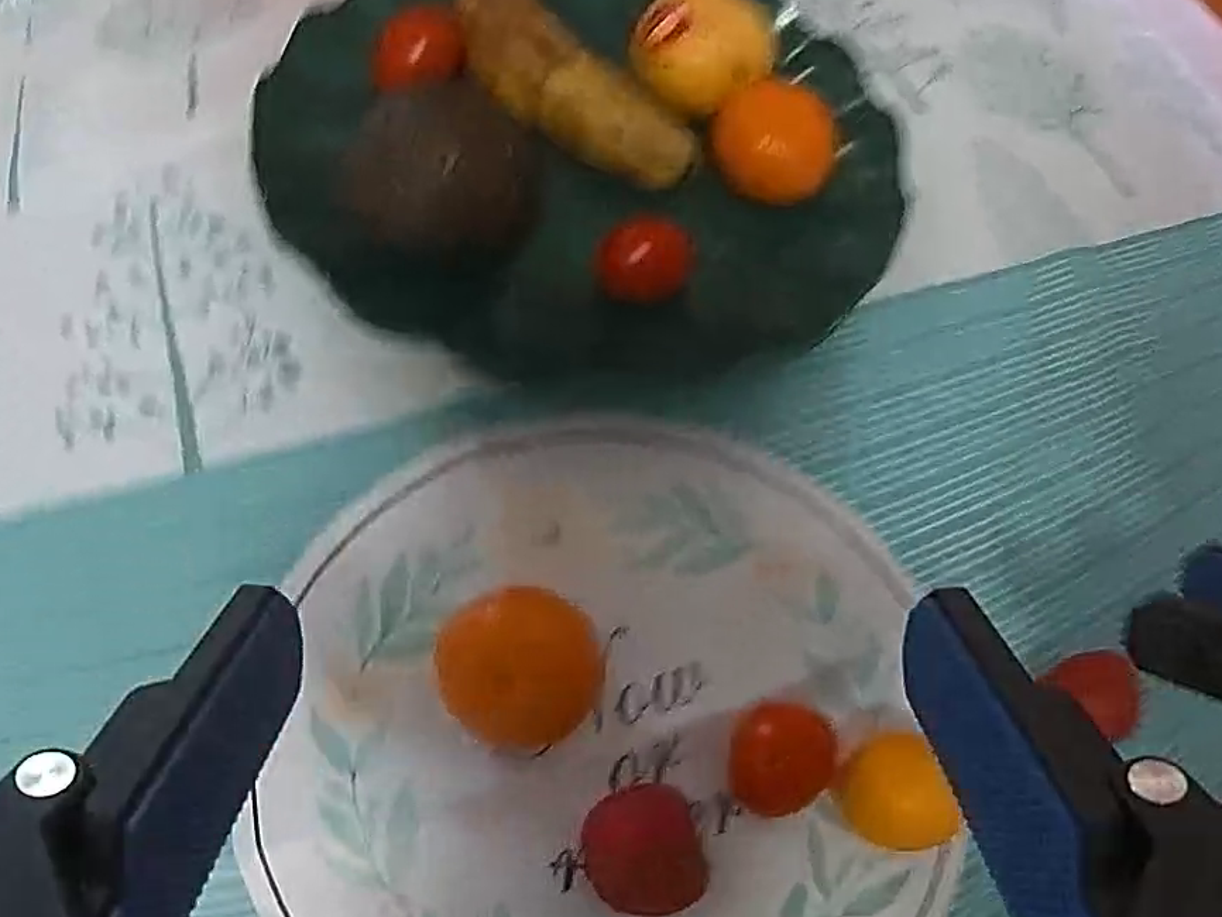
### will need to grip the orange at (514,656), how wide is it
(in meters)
0.040 m

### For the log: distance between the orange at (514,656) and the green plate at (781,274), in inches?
6.4 in

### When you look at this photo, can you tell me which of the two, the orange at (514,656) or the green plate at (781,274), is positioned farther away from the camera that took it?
The green plate

